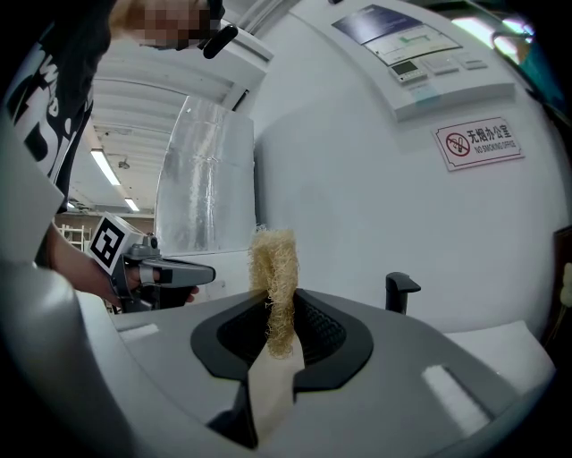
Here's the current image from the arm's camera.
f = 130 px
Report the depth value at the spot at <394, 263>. Approx. 26.2 cm.
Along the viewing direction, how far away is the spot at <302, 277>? Approx. 44.6 cm.
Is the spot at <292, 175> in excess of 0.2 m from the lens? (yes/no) Yes.
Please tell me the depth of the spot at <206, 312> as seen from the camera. Approx. 6.1 cm.
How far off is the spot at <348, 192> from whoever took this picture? Approx. 35.3 cm.
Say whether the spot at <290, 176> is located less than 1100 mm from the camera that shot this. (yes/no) Yes.
